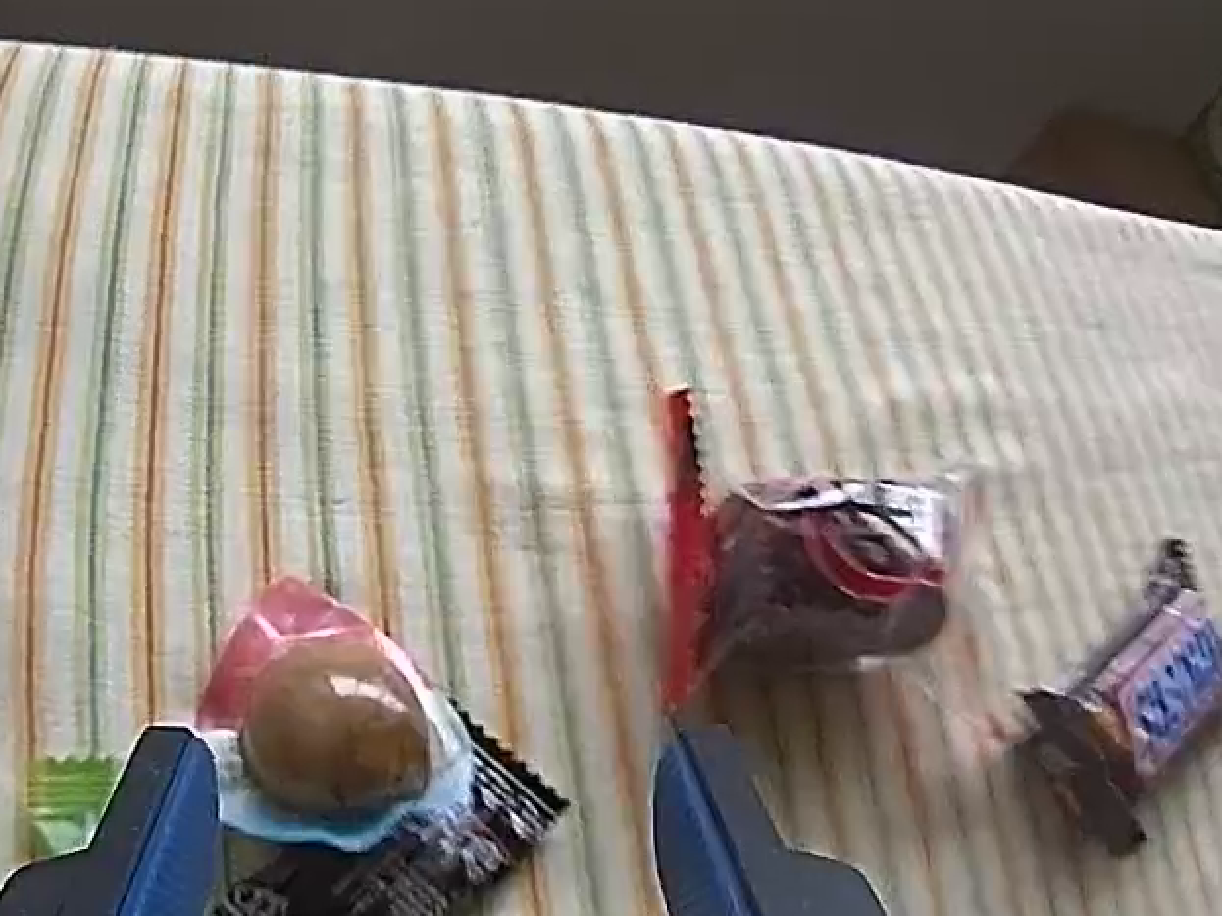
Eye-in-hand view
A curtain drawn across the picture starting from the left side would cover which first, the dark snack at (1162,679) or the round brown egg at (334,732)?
The round brown egg.

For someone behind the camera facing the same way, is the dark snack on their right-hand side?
Yes.

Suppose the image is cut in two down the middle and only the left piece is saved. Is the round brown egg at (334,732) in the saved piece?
Yes.

